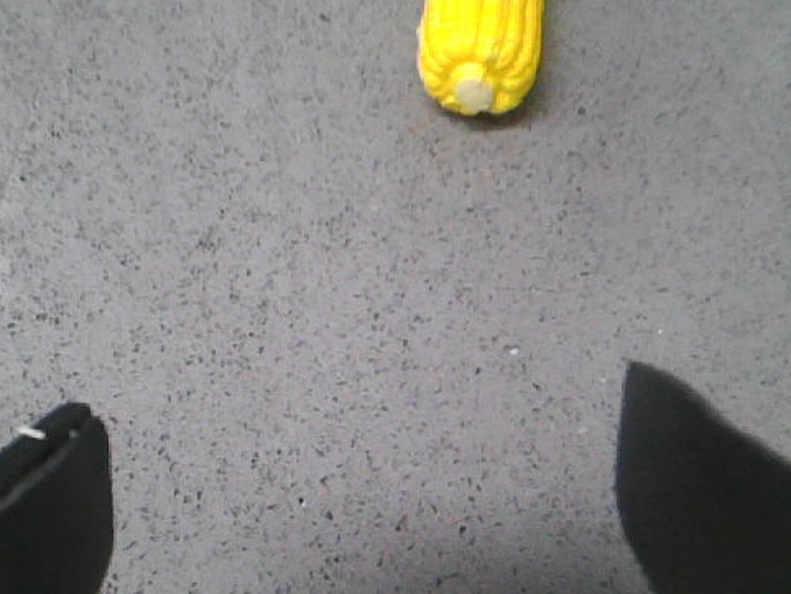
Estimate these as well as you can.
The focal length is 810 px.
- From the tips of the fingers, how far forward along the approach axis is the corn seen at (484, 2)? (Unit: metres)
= 0.237
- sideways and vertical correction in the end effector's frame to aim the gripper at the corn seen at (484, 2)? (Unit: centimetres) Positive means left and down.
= -4.7, -4.4
